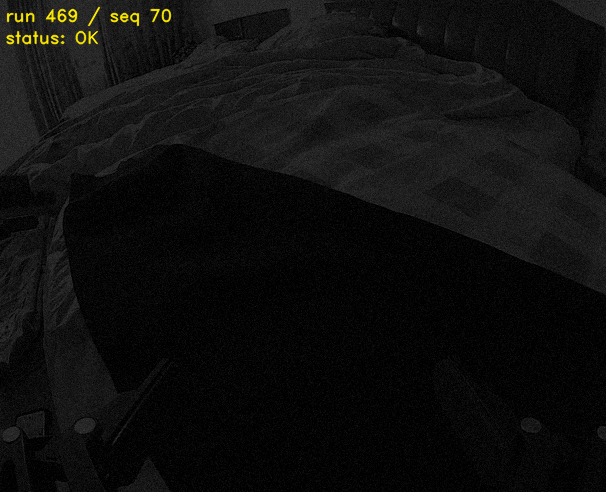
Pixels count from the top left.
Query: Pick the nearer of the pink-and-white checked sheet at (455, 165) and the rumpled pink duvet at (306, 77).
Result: The pink-and-white checked sheet
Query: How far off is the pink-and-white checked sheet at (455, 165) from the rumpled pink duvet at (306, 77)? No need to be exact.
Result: Approximately 20 in
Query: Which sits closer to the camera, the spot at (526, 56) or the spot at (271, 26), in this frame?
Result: The spot at (526, 56)
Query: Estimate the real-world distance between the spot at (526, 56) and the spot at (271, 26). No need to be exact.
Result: Approximately 91 in
